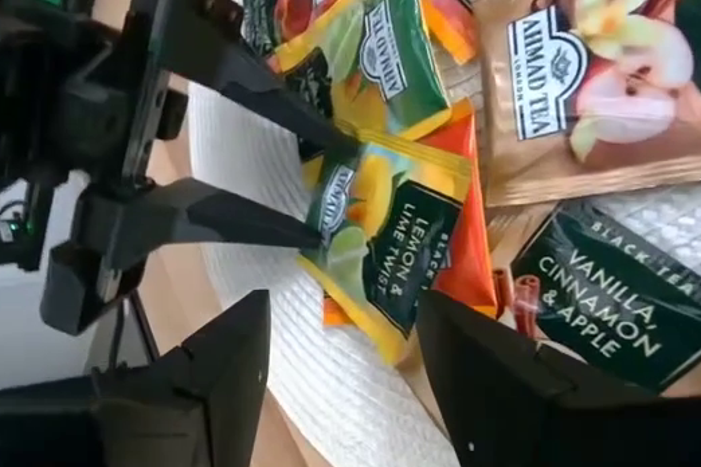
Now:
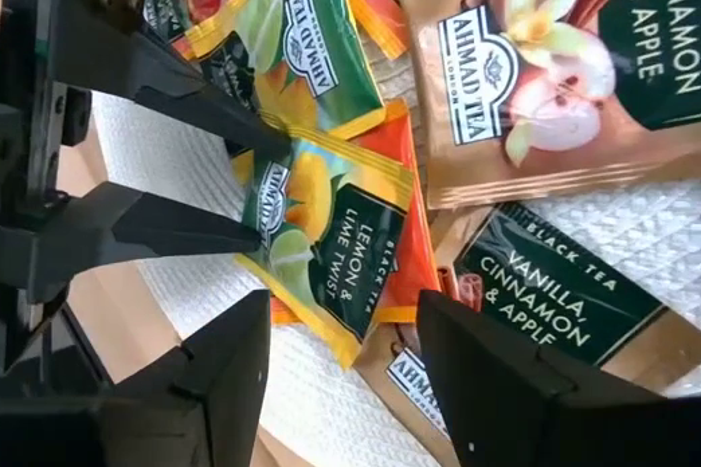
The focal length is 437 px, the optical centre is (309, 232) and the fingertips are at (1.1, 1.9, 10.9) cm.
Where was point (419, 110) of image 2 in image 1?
[484, 113]
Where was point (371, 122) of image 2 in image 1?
[436, 122]
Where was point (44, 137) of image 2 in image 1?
[143, 125]
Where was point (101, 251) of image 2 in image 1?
[175, 229]
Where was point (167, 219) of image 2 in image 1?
[237, 210]
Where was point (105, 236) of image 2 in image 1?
[180, 216]
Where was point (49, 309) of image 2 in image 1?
[124, 283]
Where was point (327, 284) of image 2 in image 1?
[378, 279]
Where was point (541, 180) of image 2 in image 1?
[609, 175]
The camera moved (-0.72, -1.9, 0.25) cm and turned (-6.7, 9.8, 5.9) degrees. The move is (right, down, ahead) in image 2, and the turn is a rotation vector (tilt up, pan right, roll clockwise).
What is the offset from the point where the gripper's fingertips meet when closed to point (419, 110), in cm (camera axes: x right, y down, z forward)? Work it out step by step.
In image 1: (484, 113)
Lens distortion: small
Corrected for the turn = (484, 113) rotated by (6.7, -9.8, -5.9) degrees = (392, 50)
Disparity in y = 50 - 110 = -60 px
Pixels from centre = 50 - 232 = -182 px
Depth = (focal length * move down - pixels from centre * move ahead) / disparity = (437 * (-1.9) - (-182) * 0.25) / (-60) = (-830.3 - (-45.5)) / (-60) = -784.8 / (-60) = 13.1 cm
Right of the camera = (x - centre x) * depth / focal length = (419 - 309) * 13.1 / 437 = 3.3 cm
Down from the camera = (y - centre y) * depth / focal length = (110 - 232) * 13.1 / 437 = -3.7 cm
Offset = (right, down, depth) - fingertips = (3.3, -3.7, 13.1) - (1.1, 1.9, 10.9) = (2.2, -5.6, 2.2) cm
Between the fingers? no
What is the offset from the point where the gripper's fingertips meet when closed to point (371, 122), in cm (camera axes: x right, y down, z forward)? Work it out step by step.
In image 1: (436, 122)
Lens distortion: small
Corrected for the turn = (436, 122) rotated by (6.7, -9.8, -5.9) degrees = (347, 61)
Disparity in y = 61 - 122 = -61 px
Pixels from centre = 61 - 232 = -171 px
Depth = (focal length * move down - pixels from centre * move ahead) / disparity = (437 * (-1.9) - (-171) * 0.25) / (-61) = (-830.3 - (-42.75)) / (-61) = -787.55 / (-61) = 12.9 cm
Right of the camera = (x - centre x) * depth / focal length = (371 - 309) * 12.9 / 437 = 1.8 cm
Down from the camera = (y - centre y) * depth / focal length = (122 - 232) * 12.9 / 437 = -3.2 cm
Offset = (right, down, depth) - fingertips = (1.8, -3.2, 12.9) - (1.1, 1.9, 10.9) = (0.7, -5.1, 2.0) cm
Between the fingers? no
